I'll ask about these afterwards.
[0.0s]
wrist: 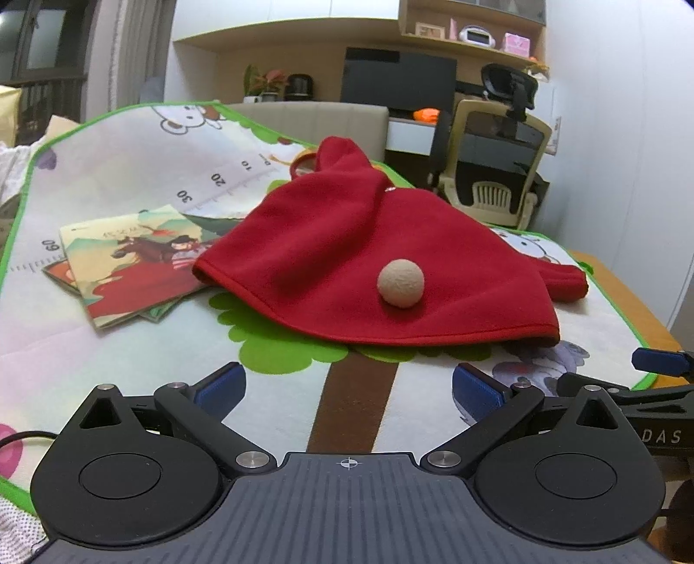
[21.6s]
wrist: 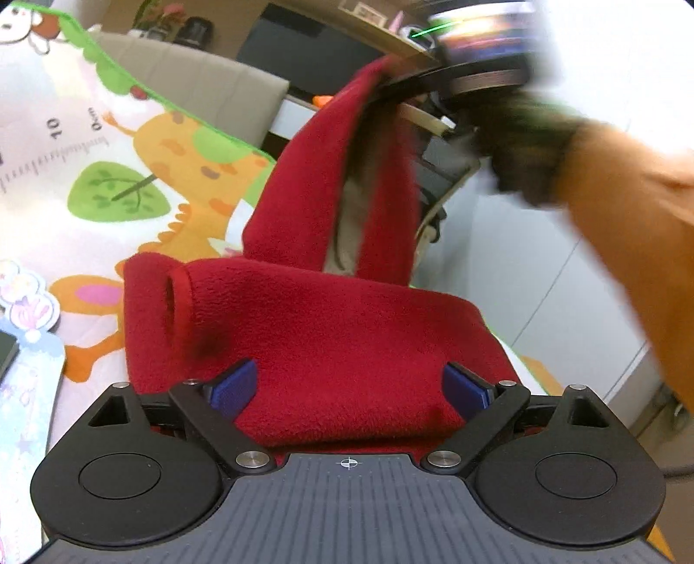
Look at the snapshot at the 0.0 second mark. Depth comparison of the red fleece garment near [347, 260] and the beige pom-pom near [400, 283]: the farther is the red fleece garment.
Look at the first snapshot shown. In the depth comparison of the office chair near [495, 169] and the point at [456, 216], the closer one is the point at [456, 216].
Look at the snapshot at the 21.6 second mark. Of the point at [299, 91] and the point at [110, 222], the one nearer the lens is the point at [110, 222].
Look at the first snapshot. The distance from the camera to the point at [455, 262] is 330mm.
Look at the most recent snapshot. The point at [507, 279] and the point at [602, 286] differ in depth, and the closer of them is the point at [602, 286].
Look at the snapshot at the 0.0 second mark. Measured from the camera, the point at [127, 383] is 177mm away.
